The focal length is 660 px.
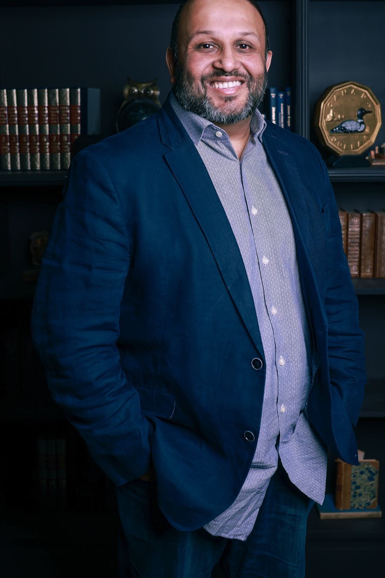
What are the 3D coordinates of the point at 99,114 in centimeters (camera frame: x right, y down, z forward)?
(-34, -65, 246)

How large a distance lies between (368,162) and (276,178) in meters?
0.79

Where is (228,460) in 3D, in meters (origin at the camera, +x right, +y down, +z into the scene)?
(0.08, 0.37, 1.47)

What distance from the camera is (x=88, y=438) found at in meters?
1.42

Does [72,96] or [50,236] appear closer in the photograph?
[50,236]

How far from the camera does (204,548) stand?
1585mm

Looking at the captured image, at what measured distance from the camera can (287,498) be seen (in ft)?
5.40

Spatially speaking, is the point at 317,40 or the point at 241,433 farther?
the point at 317,40

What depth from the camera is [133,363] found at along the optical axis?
1.51 m

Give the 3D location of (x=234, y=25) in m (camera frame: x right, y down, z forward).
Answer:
(0.10, -0.61, 1.53)

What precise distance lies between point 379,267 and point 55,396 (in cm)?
143

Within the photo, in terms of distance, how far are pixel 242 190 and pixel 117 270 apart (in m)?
0.35

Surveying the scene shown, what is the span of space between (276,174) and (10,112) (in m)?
1.21

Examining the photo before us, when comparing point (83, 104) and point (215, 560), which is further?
point (83, 104)

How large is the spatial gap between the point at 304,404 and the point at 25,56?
5.66 ft

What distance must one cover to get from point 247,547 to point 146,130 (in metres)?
1.04

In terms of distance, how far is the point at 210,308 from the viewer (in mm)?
1419

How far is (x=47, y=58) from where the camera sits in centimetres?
252

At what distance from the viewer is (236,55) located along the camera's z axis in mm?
1543

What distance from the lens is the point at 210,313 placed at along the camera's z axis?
4.66ft

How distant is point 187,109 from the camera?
155 centimetres
